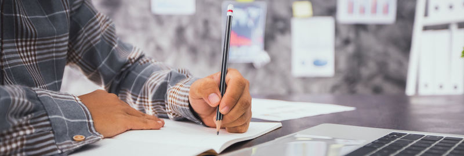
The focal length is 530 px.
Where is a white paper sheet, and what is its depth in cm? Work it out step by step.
Location: (292, 109)
Endpoints: (251, 109), (354, 109)
Size in pixels = 354 - 251 = 103 px
Real size ≈ 20.4 cm
Depth = focal length * real size / size in pixels = 530 * 20.4 / 103 = 105.0 cm
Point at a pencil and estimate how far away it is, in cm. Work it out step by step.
Location: (224, 66)
Endpoints: (217, 134), (231, 4)
Size in pixels = sqrt((231 - 217)^2 + (134 - 4)^2) = 131 px
Real size ≈ 18.2 cm
Depth = focal length * real size / size in pixels = 530 * 18.2 / 131 = 73.6 cm
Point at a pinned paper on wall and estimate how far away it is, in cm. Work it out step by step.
Location: (313, 46)
Endpoints: (312, 76), (314, 17)
Size in pixels = sqrt((314 - 312)^2 + (76 - 17)^2) = 59 px
Real size ≈ 25.5 cm
Depth = focal length * real size / size in pixels = 530 * 25.5 / 59 = 229.1 cm
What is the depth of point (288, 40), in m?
2.287
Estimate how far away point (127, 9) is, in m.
2.231
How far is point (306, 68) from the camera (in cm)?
230.0
